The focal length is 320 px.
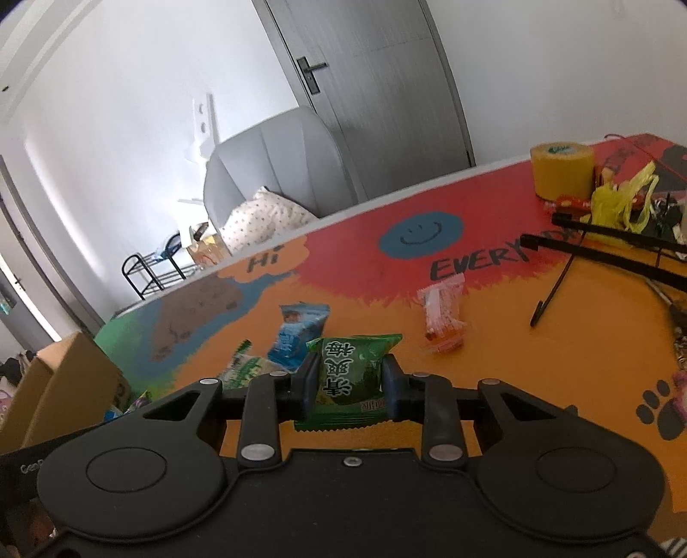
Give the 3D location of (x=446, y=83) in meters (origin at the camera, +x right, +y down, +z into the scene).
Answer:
(0.535, -1.146, 1.535)

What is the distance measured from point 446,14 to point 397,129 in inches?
29.95

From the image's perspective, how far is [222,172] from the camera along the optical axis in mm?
945

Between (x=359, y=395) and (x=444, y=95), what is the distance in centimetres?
192.1

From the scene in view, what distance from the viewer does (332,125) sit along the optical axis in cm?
168.3

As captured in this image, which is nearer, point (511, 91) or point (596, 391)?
point (596, 391)

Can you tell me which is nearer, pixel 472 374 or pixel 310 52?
pixel 472 374

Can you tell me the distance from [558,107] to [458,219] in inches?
31.93

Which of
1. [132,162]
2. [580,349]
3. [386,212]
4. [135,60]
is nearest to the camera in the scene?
[580,349]

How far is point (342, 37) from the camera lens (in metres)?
1.38

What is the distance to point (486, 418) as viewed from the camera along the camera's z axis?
76 millimetres

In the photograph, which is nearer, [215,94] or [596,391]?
[596,391]

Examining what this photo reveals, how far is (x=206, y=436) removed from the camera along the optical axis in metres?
0.07

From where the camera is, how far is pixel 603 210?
0.727 ft

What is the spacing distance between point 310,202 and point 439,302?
0.83 meters

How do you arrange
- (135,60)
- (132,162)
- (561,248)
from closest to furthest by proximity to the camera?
(561,248) < (135,60) < (132,162)

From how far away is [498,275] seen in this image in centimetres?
25.5

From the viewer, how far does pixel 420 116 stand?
1.66m

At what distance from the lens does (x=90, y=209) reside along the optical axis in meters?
1.84

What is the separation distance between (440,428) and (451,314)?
0.511 ft

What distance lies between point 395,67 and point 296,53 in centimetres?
56.0

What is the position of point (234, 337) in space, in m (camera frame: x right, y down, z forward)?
(-0.128, 0.058, 0.325)

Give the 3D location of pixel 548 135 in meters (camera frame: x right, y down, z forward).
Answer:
(0.680, -0.514, 0.878)
